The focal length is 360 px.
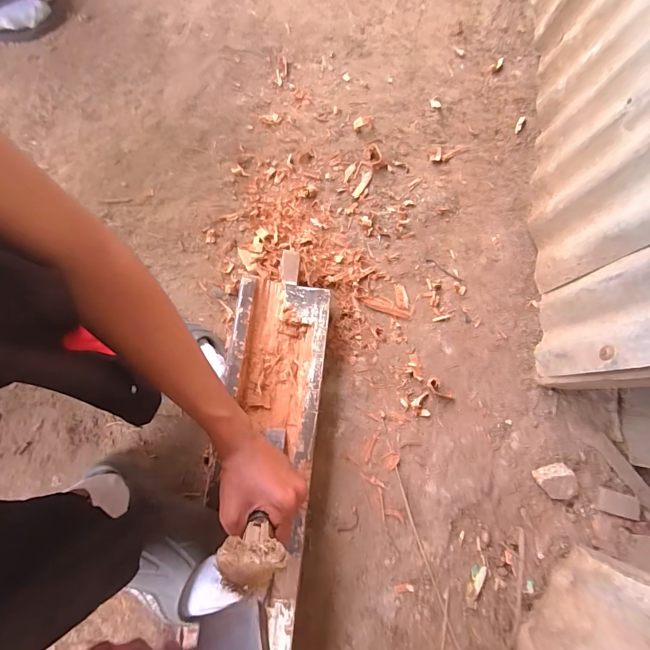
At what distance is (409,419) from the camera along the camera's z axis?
1.777 ft

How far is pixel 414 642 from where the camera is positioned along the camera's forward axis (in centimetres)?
49.3

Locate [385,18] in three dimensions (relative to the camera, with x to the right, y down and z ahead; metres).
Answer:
(0.113, -0.578, 0.680)

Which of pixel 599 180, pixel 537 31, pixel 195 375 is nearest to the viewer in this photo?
pixel 195 375

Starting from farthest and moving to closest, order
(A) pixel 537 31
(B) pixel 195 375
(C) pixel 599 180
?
(A) pixel 537 31
(C) pixel 599 180
(B) pixel 195 375

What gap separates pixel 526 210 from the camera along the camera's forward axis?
0.603 metres

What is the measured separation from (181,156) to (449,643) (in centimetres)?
84.7

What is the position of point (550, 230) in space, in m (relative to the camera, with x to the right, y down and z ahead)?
(0.341, -0.143, 0.544)

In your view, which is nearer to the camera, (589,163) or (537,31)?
(589,163)

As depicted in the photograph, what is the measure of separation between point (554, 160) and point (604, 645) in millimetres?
630

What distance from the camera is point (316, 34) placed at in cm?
68.2

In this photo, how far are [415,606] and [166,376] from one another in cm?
44.9

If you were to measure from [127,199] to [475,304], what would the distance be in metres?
0.605

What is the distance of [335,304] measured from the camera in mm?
583

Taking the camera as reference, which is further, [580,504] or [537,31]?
[537,31]

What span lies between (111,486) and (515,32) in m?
0.989

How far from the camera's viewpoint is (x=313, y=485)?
1.764ft

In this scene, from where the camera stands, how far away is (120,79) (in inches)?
25.63

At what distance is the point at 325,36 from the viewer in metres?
0.681

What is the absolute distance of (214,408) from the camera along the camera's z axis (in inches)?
14.77

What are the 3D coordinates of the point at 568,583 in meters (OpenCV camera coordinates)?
(0.323, 0.344, 0.480)

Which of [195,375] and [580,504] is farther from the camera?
[580,504]

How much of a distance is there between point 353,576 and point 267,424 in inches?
9.45
